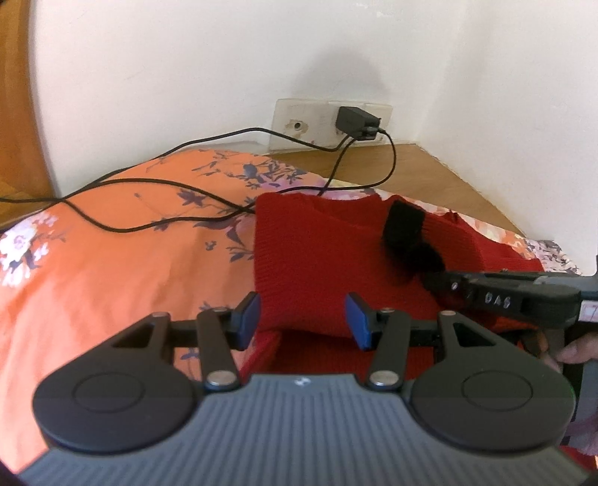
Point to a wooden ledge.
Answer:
(430,168)

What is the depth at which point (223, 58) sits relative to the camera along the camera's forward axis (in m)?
0.29

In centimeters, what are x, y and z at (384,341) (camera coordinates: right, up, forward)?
(2.5, -3.3, 7.8)

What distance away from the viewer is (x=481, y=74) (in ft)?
1.44

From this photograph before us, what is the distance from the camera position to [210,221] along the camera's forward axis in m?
0.28

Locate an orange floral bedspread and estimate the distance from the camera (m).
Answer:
[111, 269], 0.208 m

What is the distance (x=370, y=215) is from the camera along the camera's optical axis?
0.33 metres

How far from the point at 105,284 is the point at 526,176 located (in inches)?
27.71

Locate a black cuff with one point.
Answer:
(406, 228)

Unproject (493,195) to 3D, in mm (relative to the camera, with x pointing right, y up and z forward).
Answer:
(430, 85, 514)

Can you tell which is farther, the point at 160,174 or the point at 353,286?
the point at 160,174

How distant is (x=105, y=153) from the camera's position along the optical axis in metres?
0.28

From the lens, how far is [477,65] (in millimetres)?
436

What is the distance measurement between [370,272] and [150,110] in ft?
1.02

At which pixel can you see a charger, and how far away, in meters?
(354,119), 0.418 meters

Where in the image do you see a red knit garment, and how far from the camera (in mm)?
(317, 253), 252 mm

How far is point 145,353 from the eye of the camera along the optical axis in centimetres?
6.5

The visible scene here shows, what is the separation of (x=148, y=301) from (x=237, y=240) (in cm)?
11.1

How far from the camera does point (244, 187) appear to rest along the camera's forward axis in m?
0.33

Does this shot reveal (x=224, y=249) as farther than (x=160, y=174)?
No

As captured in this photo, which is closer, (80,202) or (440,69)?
(80,202)

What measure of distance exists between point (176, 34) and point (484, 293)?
0.38 m
